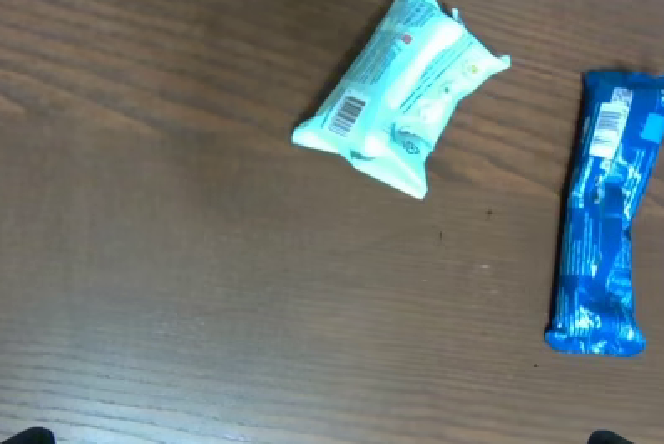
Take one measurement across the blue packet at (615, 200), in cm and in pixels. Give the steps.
Physical size ≈ 18.7 cm
Opposite edges: (593, 352), (635, 74)
Size in the image = √((635 − 593)² + (352 − 74)²) = 281 px
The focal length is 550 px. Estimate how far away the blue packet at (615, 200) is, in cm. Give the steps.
Distance from the camera = focal length × physical size ÷ size in the image = 550 × 18.7 ÷ 281 = 36.6 cm
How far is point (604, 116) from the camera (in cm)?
35.5
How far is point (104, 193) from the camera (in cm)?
31.1
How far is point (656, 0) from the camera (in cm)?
39.2
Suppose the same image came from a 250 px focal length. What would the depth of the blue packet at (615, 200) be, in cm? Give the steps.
Distance from the camera = focal length × physical size ÷ size in the image = 250 × 18.7 ÷ 281 = 16.6 cm
